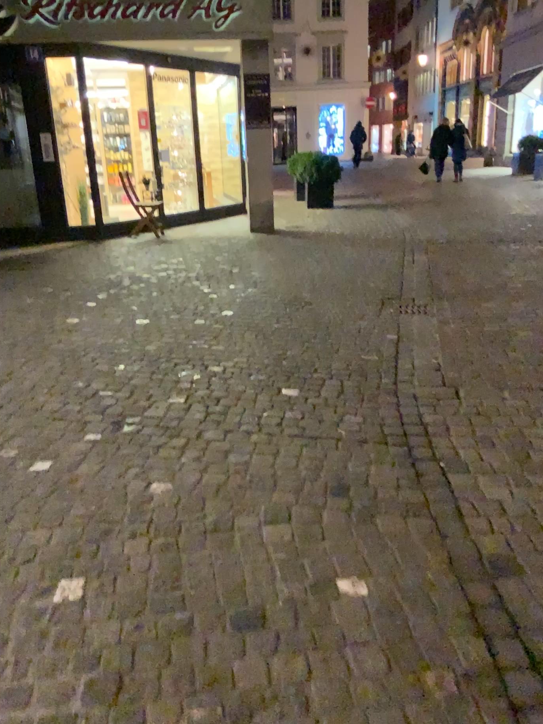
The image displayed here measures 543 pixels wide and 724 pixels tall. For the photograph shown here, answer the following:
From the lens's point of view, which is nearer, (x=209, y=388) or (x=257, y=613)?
(x=257, y=613)

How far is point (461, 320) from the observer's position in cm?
454

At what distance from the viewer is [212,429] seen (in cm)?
298

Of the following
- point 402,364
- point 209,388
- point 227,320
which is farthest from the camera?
point 227,320

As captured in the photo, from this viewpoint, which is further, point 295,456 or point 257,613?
point 295,456

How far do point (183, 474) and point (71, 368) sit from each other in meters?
1.53

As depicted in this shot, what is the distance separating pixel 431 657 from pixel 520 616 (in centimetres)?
33

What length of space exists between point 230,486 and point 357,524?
1.76 feet

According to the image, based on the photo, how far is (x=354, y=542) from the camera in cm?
215

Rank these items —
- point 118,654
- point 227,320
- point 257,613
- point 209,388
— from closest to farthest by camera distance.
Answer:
point 118,654 → point 257,613 → point 209,388 → point 227,320

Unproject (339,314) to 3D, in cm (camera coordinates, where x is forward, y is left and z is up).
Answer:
(486, -53, 37)

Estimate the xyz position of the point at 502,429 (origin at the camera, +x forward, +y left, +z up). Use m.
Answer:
(2.93, -1.08, -0.32)

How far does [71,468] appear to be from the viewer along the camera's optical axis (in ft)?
8.58

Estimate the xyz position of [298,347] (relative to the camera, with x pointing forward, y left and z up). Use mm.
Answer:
(4145, -180, 98)

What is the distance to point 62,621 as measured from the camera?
178 centimetres

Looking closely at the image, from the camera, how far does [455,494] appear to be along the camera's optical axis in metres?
2.44

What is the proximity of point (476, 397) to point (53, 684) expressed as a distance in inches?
96.5

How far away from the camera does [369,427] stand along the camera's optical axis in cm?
302

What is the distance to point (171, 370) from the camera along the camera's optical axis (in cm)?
374

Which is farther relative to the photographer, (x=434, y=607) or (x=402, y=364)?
(x=402, y=364)

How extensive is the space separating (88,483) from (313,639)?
46.4 inches

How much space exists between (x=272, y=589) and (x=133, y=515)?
64cm

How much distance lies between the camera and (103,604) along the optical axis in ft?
6.07
